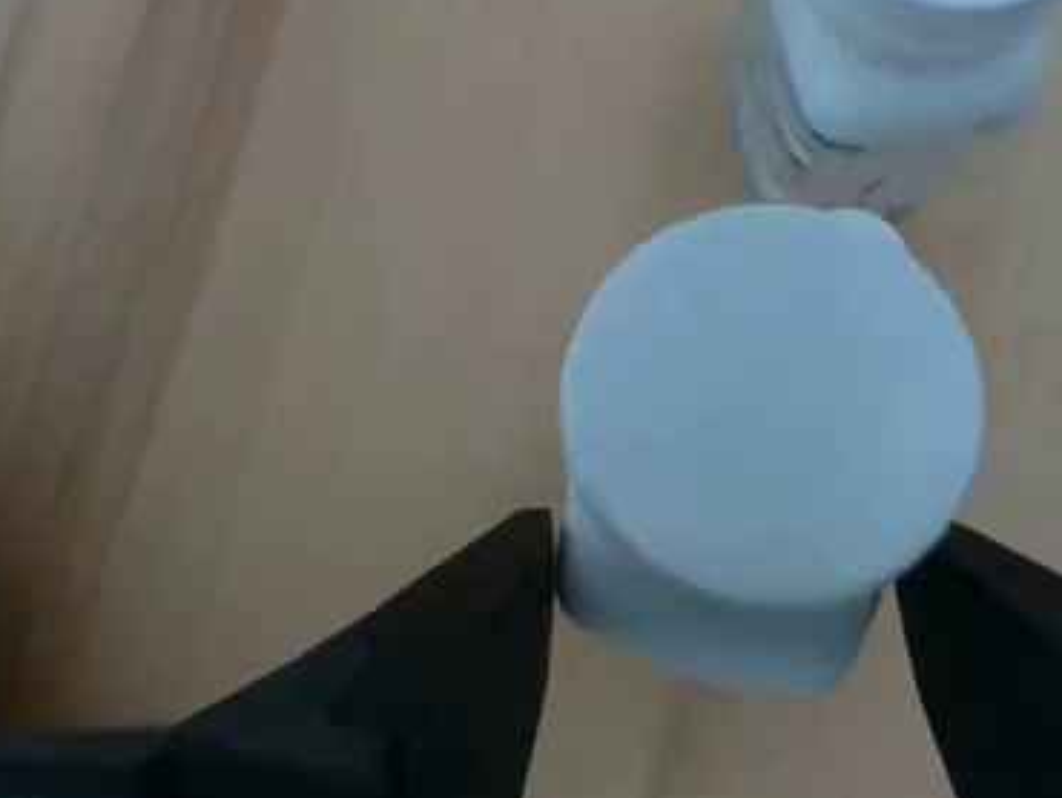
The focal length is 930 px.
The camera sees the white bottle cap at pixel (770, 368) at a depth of 8.3cm.
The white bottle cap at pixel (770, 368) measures 3.6cm across.
